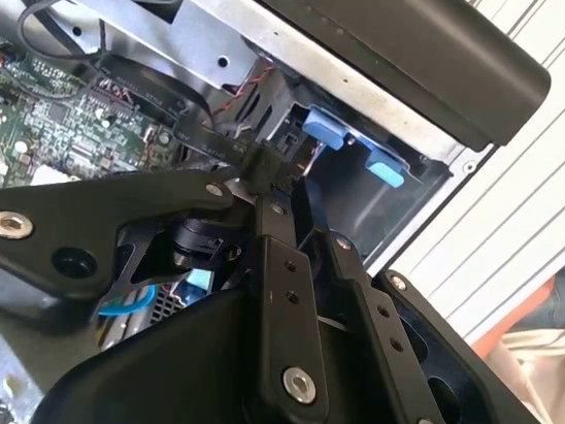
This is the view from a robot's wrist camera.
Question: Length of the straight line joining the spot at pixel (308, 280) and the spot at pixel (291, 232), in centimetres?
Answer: I'd say 2.6 cm.

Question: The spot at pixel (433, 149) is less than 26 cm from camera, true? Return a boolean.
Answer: true

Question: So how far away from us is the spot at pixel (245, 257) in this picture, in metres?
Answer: 0.105 m.

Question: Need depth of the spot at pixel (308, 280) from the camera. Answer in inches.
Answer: The spot at pixel (308, 280) sits about 3.7 in away.

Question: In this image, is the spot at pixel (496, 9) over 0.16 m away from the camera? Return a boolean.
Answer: true

